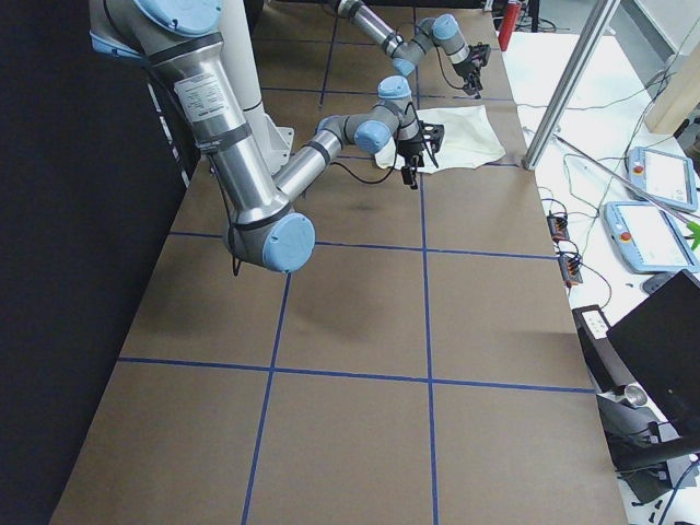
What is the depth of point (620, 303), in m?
1.252
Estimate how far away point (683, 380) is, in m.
0.841
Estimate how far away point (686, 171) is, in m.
1.545
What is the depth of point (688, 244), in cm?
135.0
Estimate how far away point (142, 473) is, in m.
0.888
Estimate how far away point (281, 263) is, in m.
0.744
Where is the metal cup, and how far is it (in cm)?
(637, 395), 106.3 cm
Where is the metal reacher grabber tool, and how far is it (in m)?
(692, 234), 1.328 m
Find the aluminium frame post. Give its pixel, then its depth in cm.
(563, 94), 119.0 cm
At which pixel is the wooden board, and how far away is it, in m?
(679, 101), 1.600 m
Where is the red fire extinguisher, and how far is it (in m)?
(511, 19), 1.969 m
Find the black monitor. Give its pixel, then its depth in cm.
(661, 337), 86.0 cm
